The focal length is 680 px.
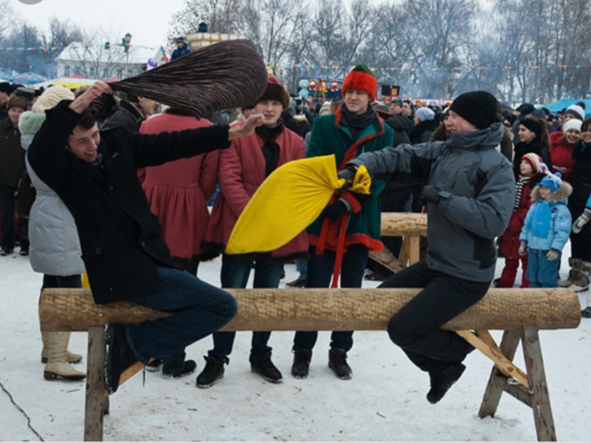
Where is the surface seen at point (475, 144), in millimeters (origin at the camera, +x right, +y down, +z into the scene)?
(994, -426, 3773)

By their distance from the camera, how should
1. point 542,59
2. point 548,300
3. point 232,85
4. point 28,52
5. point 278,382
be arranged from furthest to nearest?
point 28,52 > point 542,59 > point 278,382 > point 548,300 > point 232,85

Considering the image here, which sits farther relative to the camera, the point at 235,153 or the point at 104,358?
the point at 235,153

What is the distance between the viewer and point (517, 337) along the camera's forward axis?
420 cm

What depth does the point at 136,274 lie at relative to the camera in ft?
11.2

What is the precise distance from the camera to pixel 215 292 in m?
3.59

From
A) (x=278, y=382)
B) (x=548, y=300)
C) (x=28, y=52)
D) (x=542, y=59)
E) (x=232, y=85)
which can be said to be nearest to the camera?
(x=232, y=85)

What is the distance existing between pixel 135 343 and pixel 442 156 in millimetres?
2014

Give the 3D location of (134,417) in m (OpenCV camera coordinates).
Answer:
(-0.99, 1.20, 4.19)

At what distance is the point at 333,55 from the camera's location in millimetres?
47784

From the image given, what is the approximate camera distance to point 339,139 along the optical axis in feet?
15.8

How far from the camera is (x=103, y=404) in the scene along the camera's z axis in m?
3.56

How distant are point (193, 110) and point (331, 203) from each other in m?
1.58

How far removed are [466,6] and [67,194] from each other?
54844 millimetres

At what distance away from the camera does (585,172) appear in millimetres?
7710

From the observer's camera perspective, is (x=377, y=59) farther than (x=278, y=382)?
Yes

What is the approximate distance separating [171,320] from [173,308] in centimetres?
7

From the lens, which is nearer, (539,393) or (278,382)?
(539,393)

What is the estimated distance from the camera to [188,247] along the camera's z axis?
465 cm

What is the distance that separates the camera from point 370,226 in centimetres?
481

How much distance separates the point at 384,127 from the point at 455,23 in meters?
52.0

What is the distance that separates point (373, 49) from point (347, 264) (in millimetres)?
47468

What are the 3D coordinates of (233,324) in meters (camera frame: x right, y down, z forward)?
(-0.35, 0.58, 3.83)
